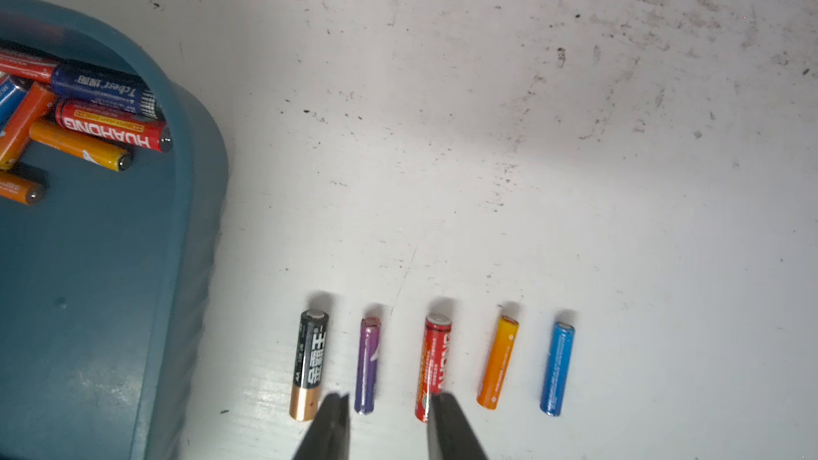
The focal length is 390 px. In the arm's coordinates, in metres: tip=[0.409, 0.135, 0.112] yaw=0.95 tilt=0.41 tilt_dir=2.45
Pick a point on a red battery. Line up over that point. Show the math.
Red battery: at (438, 324)
Spot straight below the gripper: (374, 290)
Error right in the picture ≈ 0.030 m
Error up in the picture ≈ -0.011 m
Picture right, in the arm's axes = (cos(yaw), sin(yaw)) = (cos(0.95), sin(0.95)) = (0.582, 0.813)
Picture up, in the arm's axes = (-sin(yaw), cos(yaw)) = (-0.813, 0.582)
Move = error right * picture right + error up * picture up = 0.030 * (0.582, 0.813) + (-0.011) * (-0.813, 0.582) = (0.026, 0.018) m
Goal = tip + move = (0.409, 0.135) + (0.026, 0.018) = (0.435, 0.153) m
Distance to move = sqrt(0.026^2 + 0.018^2) = 0.032 m
Already lined up (within 0.02 m)? 0.032 >= 0.02, so no
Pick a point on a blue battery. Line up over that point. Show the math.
Blue battery: at (562, 331)
Spot straight below the gripper: (374, 290)
Error right in the picture ≈ 0.092 m
Error up in the picture ≈ -0.018 m
Picture right, in the arm's axes = (cos(yaw), sin(yaw)) = (cos(0.95), sin(0.95)) = (0.582, 0.813)
Picture up, in the arm's axes = (-sin(yaw), cos(yaw)) = (-0.813, 0.582)
Move = error right * picture right + error up * picture up = 0.092 * (0.582, 0.813) + (-0.018) * (-0.813, 0.582) = (0.068, 0.064) m
Goal = tip + move = (0.409, 0.135) + (0.068, 0.064) = (0.477, 0.199) m
Distance to move = sqrt(0.068^2 + 0.064^2) = 0.093 m
Already lined up (within 0.02 m)? 0.093 >= 0.02, so no
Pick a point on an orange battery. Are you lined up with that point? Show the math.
Orange battery: at (86, 148)
Spot straight below the gripper: (374, 290)
Error right in the picture ≈ -0.133 m
Error up in the picture ≈ 0.065 m
Picture right, in the arm's axes = (cos(yaw), sin(yaw)) = (cos(0.95), sin(0.95)) = (0.582, 0.813)
Picture up, in the arm's axes = (-sin(yaw), cos(yaw)) = (-0.813, 0.582)
Move = error right * picture right + error up * picture up = -0.133 * (0.582, 0.813) + 0.065 * (-0.813, 0.582) = (-0.130, -0.070) m
Goal = tip + move = (0.409, 0.135) + (-0.130, -0.070) = (0.279, 0.065) m
Distance to move = sqrt((-0.130)^2 + (-0.070)^2) = 0.148 m
Lined up (within 0.02 m)? 0.148 >= 0.02, so no
